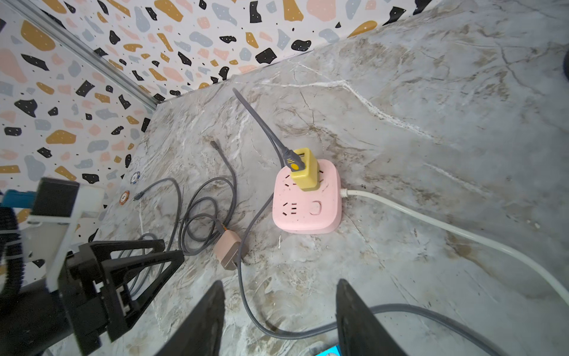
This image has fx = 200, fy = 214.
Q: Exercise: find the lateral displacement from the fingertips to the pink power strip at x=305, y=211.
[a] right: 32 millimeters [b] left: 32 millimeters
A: a
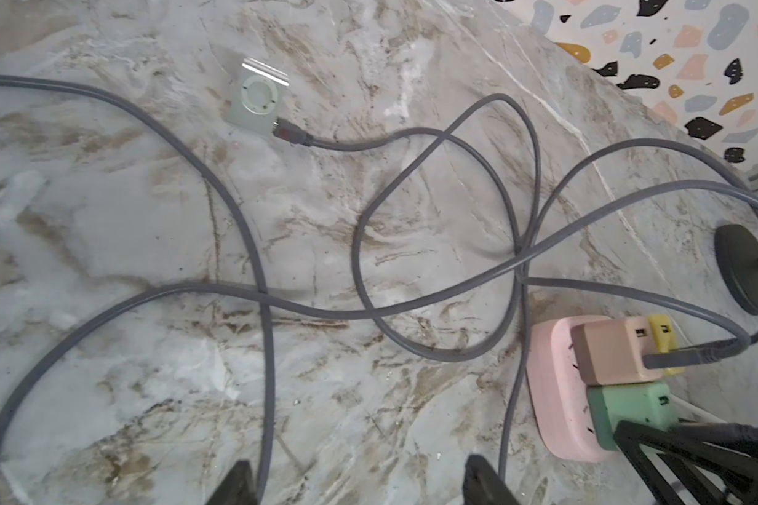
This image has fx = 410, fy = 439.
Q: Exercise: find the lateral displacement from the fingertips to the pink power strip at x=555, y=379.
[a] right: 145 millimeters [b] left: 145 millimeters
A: a
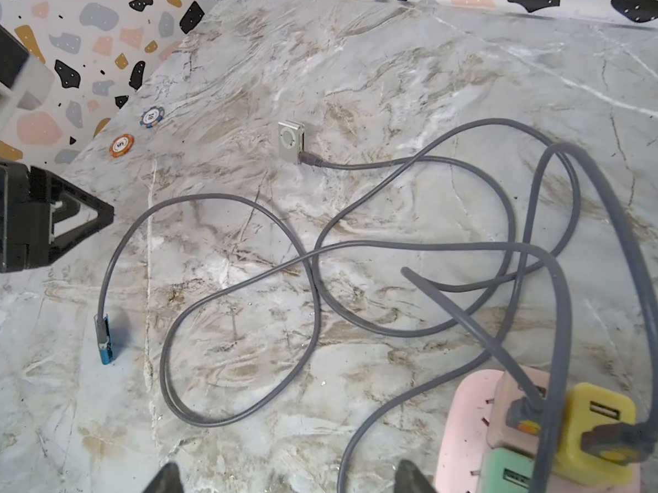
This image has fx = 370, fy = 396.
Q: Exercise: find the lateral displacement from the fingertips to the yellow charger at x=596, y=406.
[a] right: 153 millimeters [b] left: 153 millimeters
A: a
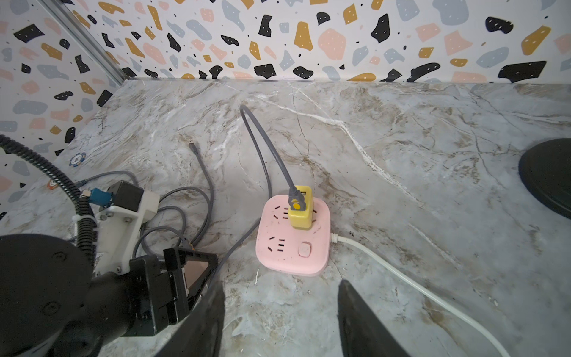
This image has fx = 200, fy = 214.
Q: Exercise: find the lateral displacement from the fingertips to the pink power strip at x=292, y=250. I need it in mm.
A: right: 13 millimeters
